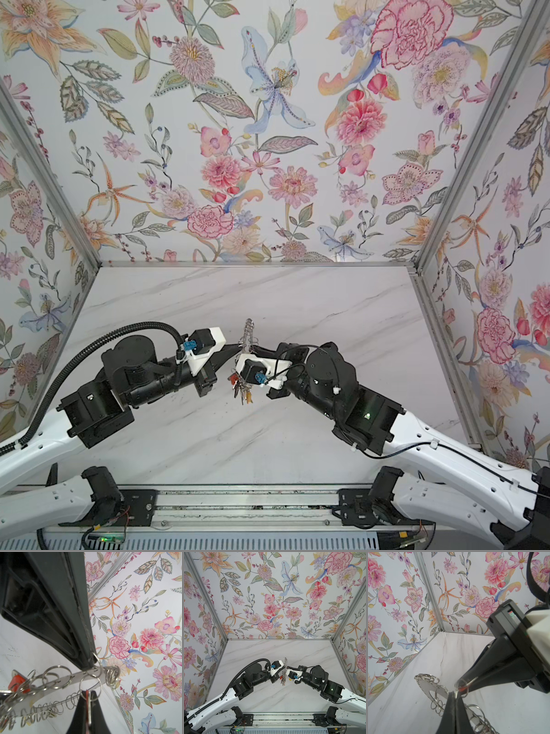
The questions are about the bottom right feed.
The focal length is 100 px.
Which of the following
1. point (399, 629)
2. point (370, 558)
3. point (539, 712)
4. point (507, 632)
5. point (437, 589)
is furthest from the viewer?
point (437, 589)

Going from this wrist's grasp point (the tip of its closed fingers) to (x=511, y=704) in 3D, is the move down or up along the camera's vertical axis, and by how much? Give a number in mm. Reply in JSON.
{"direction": "down", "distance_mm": 154}

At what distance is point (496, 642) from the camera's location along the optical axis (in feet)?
0.355

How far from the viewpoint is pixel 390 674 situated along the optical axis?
2.024 feet

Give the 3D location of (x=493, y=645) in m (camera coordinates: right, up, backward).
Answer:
(0.036, -0.002, -0.109)

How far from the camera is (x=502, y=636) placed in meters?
0.106

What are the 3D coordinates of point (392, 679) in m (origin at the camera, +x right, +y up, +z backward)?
(-0.407, -0.206, -0.615)

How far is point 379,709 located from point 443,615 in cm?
70.1

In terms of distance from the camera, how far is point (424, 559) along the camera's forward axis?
26.47 inches

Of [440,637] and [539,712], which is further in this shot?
[440,637]

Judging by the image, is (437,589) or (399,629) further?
(437,589)

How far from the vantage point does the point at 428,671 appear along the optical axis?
22.42 inches

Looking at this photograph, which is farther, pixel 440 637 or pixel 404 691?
pixel 440 637

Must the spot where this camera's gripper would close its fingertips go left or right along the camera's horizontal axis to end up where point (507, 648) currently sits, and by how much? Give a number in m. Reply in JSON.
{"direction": "right", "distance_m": 0.053}

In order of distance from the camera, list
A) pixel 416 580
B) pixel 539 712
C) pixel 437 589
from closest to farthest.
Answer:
pixel 539 712, pixel 416 580, pixel 437 589

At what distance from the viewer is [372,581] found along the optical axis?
1.591ft

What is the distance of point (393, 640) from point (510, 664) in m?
0.688

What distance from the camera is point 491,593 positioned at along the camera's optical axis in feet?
2.021

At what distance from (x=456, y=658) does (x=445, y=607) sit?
43.0 centimetres

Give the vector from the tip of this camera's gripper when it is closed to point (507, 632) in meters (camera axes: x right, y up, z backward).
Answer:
(0.055, 0.059, -0.011)

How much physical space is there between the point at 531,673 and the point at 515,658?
0.058 ft

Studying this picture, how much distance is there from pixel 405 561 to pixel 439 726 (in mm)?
823

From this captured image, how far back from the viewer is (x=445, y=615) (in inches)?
34.38

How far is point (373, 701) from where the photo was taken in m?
0.498

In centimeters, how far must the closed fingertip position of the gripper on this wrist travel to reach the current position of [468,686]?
2.6

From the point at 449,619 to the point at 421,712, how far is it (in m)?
0.652

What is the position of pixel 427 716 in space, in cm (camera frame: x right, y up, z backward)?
(-12.2, -26.5, -39.6)
